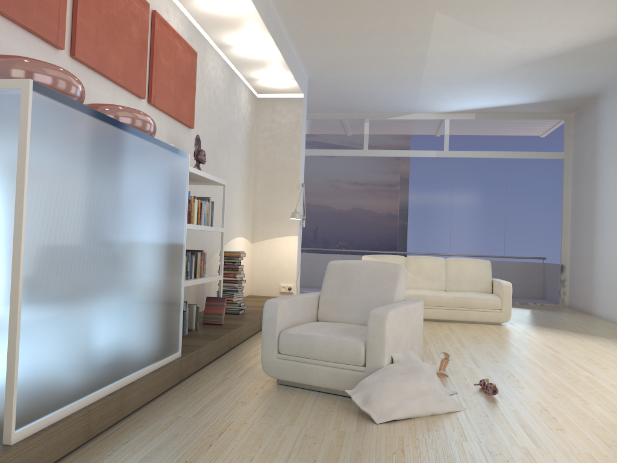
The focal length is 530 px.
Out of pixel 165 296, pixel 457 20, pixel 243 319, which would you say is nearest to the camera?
pixel 165 296

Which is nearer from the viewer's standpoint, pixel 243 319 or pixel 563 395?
pixel 563 395

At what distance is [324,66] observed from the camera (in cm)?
782

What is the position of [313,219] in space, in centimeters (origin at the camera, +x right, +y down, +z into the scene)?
(15, -36, 1568)

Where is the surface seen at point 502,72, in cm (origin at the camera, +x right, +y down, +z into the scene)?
(283, -232, 778)

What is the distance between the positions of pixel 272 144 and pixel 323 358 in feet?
16.9

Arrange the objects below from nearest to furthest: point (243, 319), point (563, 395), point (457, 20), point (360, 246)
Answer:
point (563, 395)
point (243, 319)
point (457, 20)
point (360, 246)

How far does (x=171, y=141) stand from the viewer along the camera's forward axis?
16.6ft

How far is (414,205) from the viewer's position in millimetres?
10340

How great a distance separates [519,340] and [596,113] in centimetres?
493

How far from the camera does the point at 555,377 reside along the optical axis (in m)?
4.18

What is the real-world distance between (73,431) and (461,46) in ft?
20.7

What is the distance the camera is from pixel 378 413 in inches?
117

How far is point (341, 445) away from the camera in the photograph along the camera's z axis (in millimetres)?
2581

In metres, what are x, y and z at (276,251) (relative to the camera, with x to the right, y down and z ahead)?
(-0.48, 0.30, 8.07)

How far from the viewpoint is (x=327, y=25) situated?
6.38 metres

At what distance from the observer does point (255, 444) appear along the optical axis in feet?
8.38

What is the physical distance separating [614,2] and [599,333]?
3.85 m

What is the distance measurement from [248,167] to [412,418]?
536cm

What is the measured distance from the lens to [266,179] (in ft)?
26.6

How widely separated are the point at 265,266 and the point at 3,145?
610 cm

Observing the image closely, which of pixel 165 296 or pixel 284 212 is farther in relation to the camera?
pixel 284 212

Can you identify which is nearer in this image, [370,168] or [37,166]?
[37,166]
